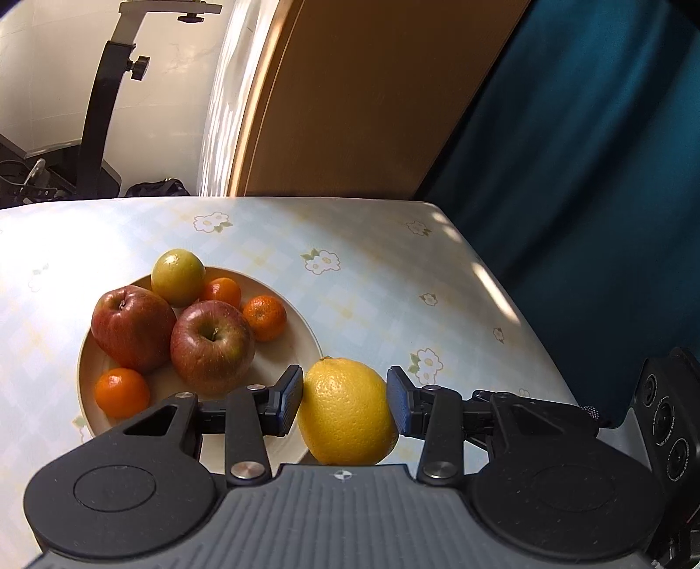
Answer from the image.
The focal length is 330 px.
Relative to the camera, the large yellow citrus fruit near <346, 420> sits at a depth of 0.134 metres.
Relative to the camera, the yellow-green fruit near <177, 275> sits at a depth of 0.224 metres.
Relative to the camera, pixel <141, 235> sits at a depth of 0.299 metres.
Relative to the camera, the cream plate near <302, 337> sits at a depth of 0.274 metres.
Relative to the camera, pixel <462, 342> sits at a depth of 0.368 metres.
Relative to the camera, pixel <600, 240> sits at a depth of 0.372 metres.
